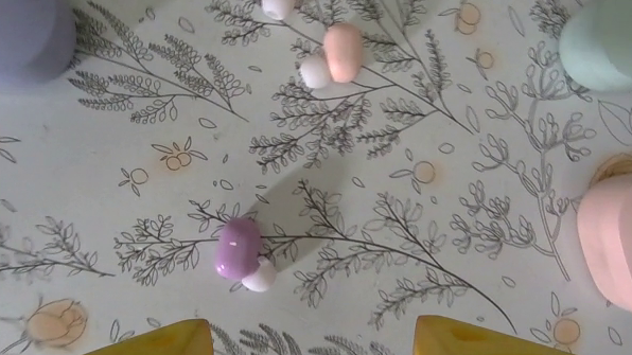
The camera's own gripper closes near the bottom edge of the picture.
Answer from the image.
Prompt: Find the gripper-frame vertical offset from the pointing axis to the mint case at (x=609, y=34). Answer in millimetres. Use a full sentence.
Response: The up/down move of the end effector in its own frame that lines it up with the mint case at (x=609, y=34) is 57 mm up.

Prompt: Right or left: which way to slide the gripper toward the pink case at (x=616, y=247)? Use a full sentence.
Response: In the photo, the pink case at (x=616, y=247) is found to the right of the gripper.

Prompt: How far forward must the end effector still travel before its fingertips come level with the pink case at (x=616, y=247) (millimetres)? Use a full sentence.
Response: Projected onto the approach axis, the distance from the fingertips to the pink case at (x=616, y=247) comes to 61 mm.

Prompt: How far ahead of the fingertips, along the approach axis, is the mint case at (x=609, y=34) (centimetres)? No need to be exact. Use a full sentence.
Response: For the fingertips to be even with the mint case at (x=609, y=34), the arm must advance 9 cm.

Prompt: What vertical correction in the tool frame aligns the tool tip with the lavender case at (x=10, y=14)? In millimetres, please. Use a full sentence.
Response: The gripper's vertical error to the lavender case at (x=10, y=14), expressed in its own frame, is 66 mm up.

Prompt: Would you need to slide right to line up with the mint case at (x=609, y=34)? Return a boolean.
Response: True

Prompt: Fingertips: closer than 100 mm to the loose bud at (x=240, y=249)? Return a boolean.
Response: True

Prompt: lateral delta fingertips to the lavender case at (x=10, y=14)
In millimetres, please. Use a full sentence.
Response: Relative to the jaws, the side-to-side position of the lavender case at (x=10, y=14) is 87 mm to the left.

